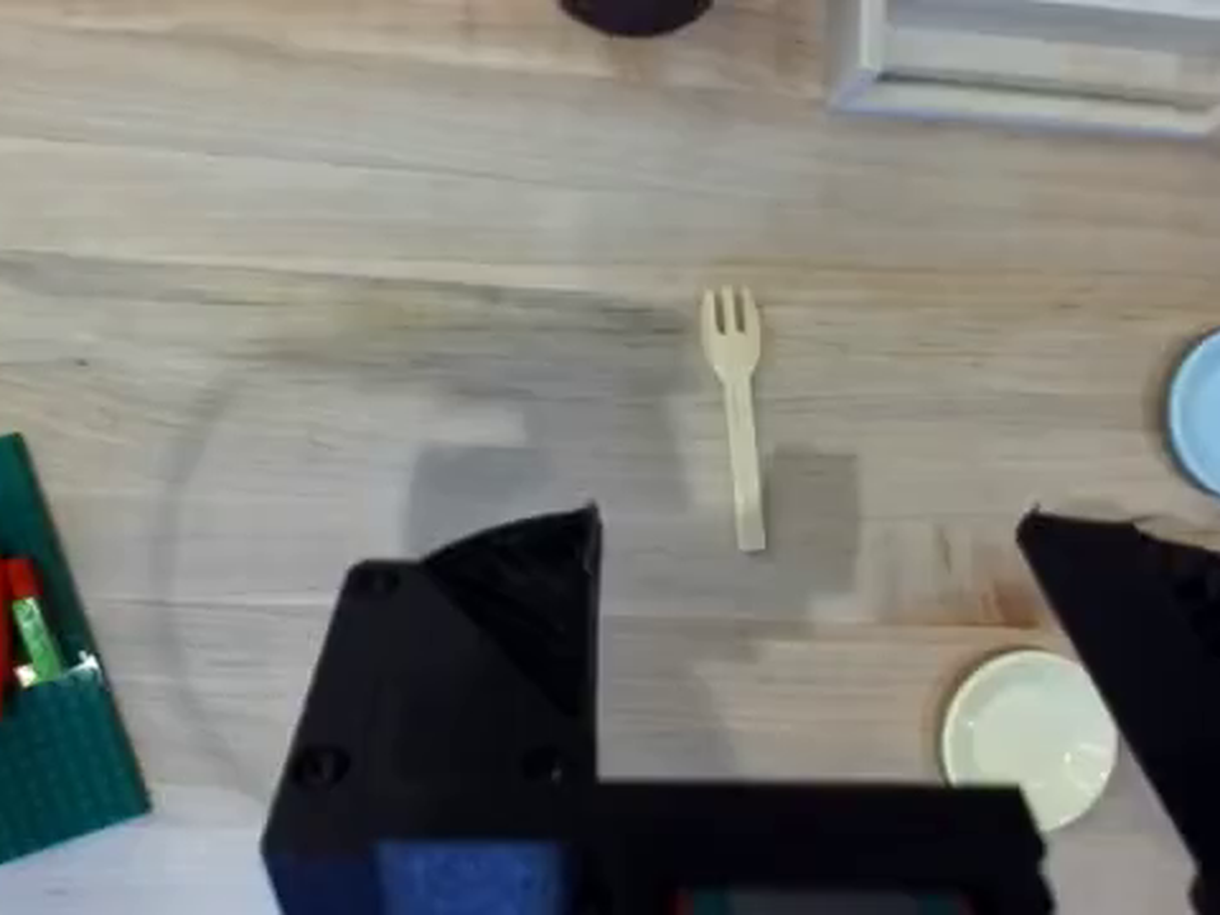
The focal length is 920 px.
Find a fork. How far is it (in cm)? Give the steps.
Position in the image: (738, 405)
Endpoints: (729, 285), (736, 534)
Size in the image = sqrt((736 - 729)**2 + (534 - 285)**2) = 249 px
Physical size ~ 10.7 cm
Depth = focal length * physical size / size in the image = 920 * 10.7 / 249 = 39.5 cm
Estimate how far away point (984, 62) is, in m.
0.401
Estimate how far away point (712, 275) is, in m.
0.398
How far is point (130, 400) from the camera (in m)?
0.372
